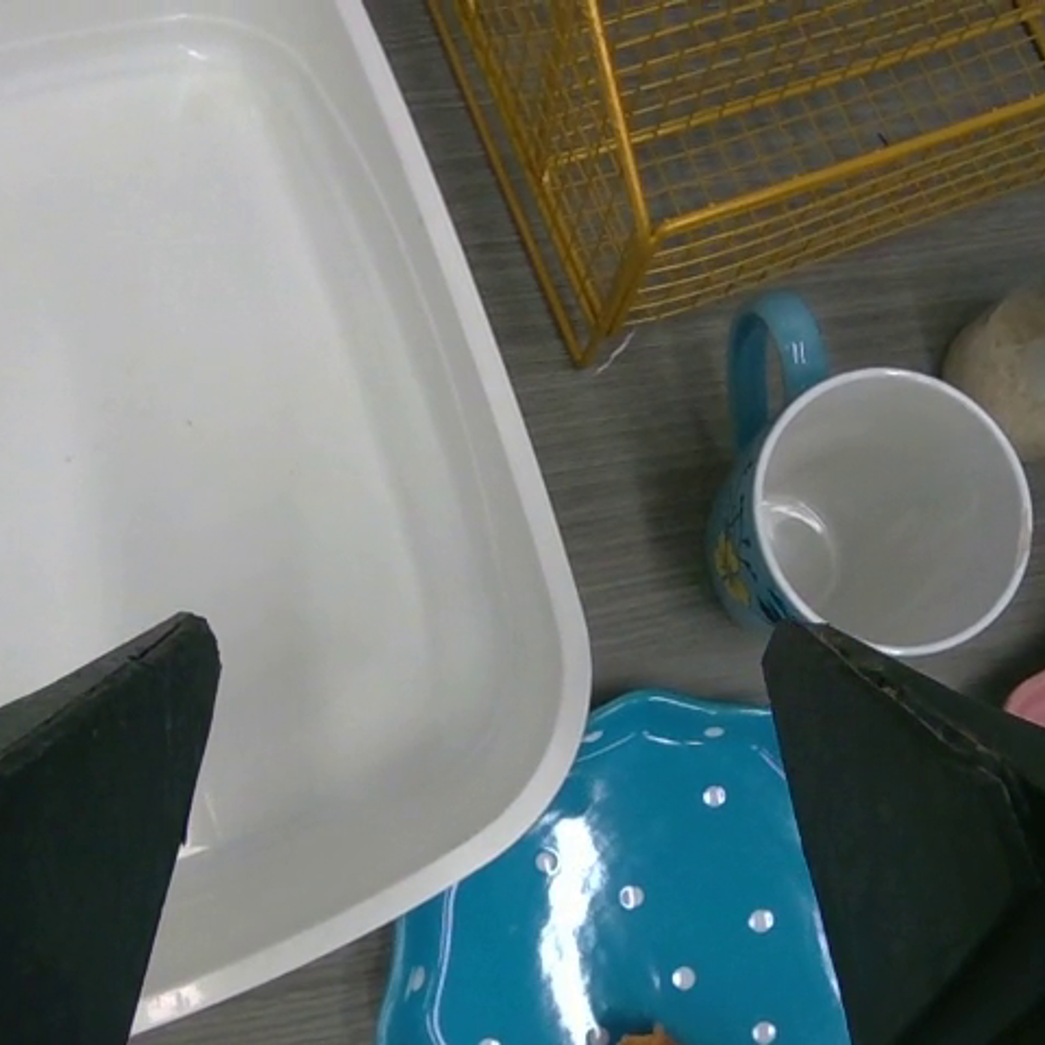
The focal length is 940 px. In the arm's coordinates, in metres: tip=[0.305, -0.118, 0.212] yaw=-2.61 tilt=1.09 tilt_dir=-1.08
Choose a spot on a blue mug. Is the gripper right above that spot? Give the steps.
Blue mug: pixel (876, 512)
Going straight down, the gripper lands at: (469, 694)
Error right in the image ≈ 0.140 m
Error up in the image ≈ 0.061 m
Image right, in the arm's axes = (cos(yaw), sin(yaw)) = (cos(-2.61), sin(-2.61)) = (-0.862, -0.507)
Image up, in the arm's axes = (-sin(yaw), cos(yaw)) = (0.507, -0.862)
Move = error right * image right + error up * image up = 0.140 * (-0.862, -0.507) + 0.061 * (0.507, -0.862) = (-0.090, -0.124) m
Goal = tip + move = (0.305, -0.118) + (-0.090, -0.124) = (0.215, -0.242) m
Length of the move = sqrt((-0.090)^2 + (-0.124)^2) = 0.153 m
Lined up (within 0.02 m)? 0.153 >= 0.02, so no
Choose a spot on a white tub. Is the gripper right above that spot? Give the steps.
White tub: pixel (38, 392)
Going straight down, the gripper lands at: (469, 694)
Error right in the image ≈ -0.162 m
Error up in the image ≈ 0.110 m
Image right, in the arm's axes = (cos(yaw), sin(yaw)) = (cos(-2.61), sin(-2.61)) = (-0.862, -0.507)
Image up, in the arm's axes = (-sin(yaw), cos(yaw)) = (0.507, -0.862)
Move = error right * image right + error up * image up = -0.162 * (-0.862, -0.507) + 0.110 * (0.507, -0.862) = (0.195, -0.013) m
Goal = tip + move = (0.305, -0.118) + (0.195, -0.013) = (0.500, -0.131) m
Length of the move = sqrt(0.195^2 + (-0.013)^2) = 0.195 m
Lined up (within 0.02 m)? 0.195 >= 0.02, so no
